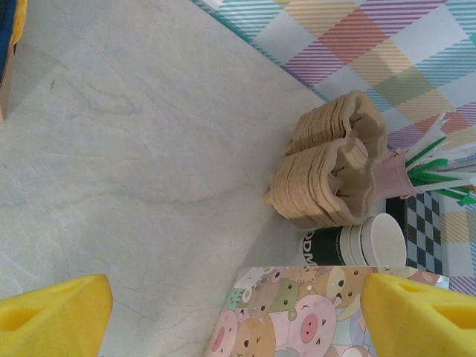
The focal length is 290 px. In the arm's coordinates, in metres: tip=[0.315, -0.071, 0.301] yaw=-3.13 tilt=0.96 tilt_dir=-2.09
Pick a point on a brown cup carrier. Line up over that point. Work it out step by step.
Brown cup carrier: at (323, 184)
Spot straight below the gripper: (79, 282)
Gap right in the image ≈ 0.234 m
Gap up in the image ≈ 0.115 m
Image right, in the arm's axes = (cos(yaw), sin(yaw)) = (cos(-3.13), sin(-3.13)) = (-1.000, -0.012)
Image up, in the arm's axes = (-sin(yaw), cos(yaw)) = (0.012, -1.000)
Move = gap right · image right + gap up · image up = 0.234 · (-1.000, -0.012) + 0.115 · (0.012, -1.000) = (-0.233, -0.118) m
New position = tip + move = (0.315, -0.071) + (-0.233, -0.118) = (0.082, -0.189) m
Distance to move = √((-0.233)² + (-0.118)²) = 0.261 m
Lined up already (within 0.02 m)? 0.261 ≥ 0.02, so no
